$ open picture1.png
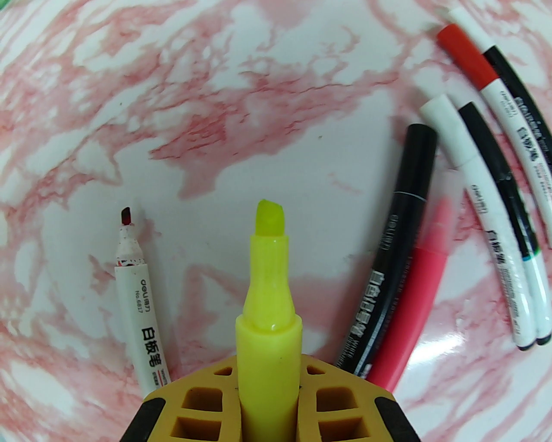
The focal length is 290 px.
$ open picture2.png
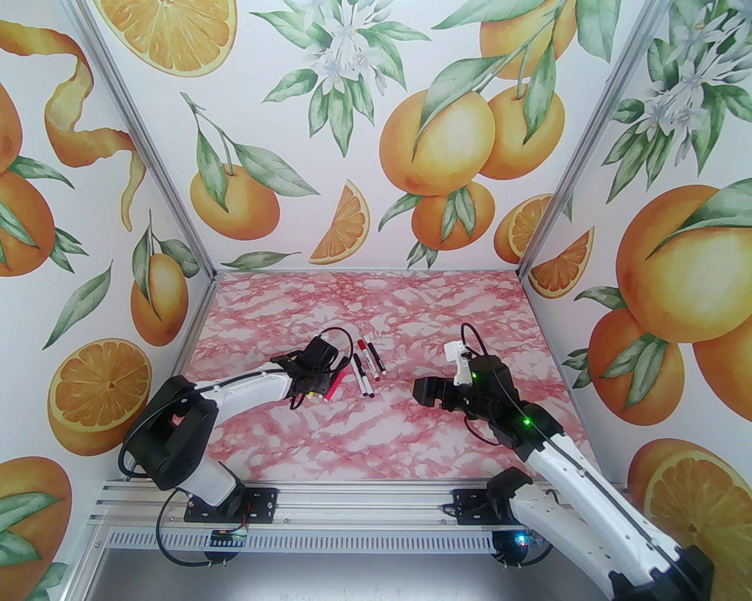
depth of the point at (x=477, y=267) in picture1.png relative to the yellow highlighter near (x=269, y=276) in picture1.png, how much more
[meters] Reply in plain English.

The point at (x=477, y=267) in picture1.png sits deeper in the scene than the yellow highlighter near (x=269, y=276) in picture1.png, by 0.053 metres.

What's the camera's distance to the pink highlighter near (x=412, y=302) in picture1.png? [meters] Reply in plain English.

Along the camera's viewing axis, the pink highlighter near (x=412, y=302) in picture1.png is 0.103 metres out.

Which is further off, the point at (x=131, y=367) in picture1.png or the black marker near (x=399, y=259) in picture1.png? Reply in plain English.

Depth comparison of the point at (x=131, y=367) in picture1.png and the black marker near (x=399, y=259) in picture1.png: the farther is the point at (x=131, y=367) in picture1.png.

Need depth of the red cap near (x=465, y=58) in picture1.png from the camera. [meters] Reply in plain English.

Along the camera's viewing axis, the red cap near (x=465, y=58) in picture1.png is 0.103 metres out.

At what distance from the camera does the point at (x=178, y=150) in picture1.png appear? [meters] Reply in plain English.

The point at (x=178, y=150) in picture1.png appears at a camera distance of 0.125 metres.

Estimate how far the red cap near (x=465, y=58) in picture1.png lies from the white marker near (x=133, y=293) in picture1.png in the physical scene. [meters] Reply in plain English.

The red cap near (x=465, y=58) in picture1.png lies at a distance from the white marker near (x=133, y=293) in picture1.png of about 0.197 metres.

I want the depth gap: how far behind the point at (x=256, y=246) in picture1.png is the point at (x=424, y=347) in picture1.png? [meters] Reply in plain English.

Subtracting the depth of the point at (x=256, y=246) in picture1.png from that of the point at (x=424, y=347) in picture1.png gives 0.053 metres.

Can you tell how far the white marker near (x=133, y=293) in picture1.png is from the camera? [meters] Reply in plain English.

Measured from the camera, the white marker near (x=133, y=293) in picture1.png is 0.111 metres away.

